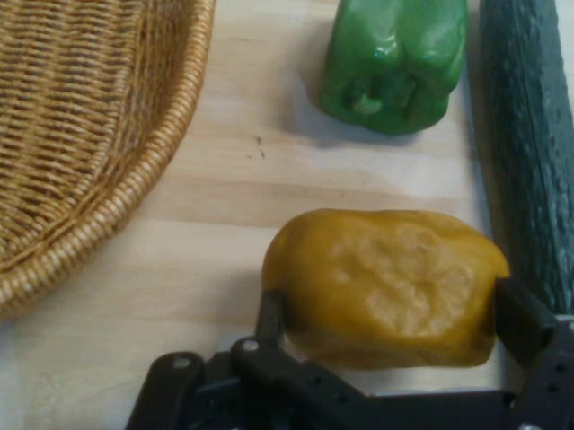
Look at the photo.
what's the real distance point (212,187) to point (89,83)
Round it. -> 3in
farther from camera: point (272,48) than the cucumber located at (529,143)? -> yes
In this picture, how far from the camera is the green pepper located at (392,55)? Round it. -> 10in
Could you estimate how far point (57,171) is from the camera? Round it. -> 10in
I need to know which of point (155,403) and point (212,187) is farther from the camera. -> point (212,187)
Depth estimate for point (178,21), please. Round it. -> 11in
